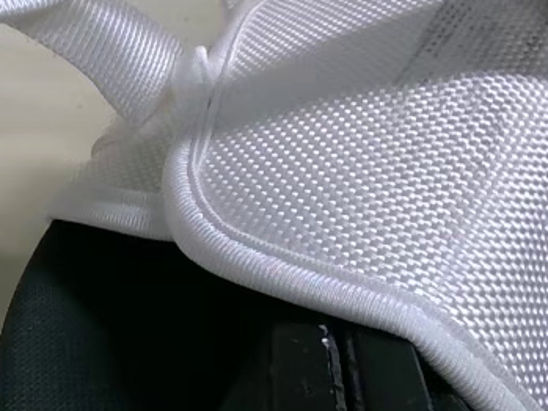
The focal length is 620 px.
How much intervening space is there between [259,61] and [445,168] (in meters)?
0.036

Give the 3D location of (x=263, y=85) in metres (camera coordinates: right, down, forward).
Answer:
(-0.002, -0.019, 0.101)

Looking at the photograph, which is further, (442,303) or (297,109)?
(297,109)

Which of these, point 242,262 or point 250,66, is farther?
point 250,66

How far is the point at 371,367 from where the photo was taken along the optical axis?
67 millimetres

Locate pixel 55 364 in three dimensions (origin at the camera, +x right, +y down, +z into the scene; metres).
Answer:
(-0.035, 0.026, 0.098)

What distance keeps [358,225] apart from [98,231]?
2.02 inches

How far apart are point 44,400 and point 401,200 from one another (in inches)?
2.45

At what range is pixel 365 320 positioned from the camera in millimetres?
72

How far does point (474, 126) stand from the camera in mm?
95

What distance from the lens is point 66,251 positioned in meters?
0.109

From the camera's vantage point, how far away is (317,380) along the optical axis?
0.066 meters

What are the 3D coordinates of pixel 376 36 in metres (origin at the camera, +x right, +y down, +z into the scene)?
(0.017, -0.028, 0.105)

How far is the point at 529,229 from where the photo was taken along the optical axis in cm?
8.7

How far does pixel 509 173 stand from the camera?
91mm

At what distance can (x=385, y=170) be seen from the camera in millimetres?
89

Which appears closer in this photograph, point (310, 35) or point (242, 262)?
point (242, 262)

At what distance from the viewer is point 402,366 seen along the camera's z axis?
0.221ft

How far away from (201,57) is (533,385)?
74mm
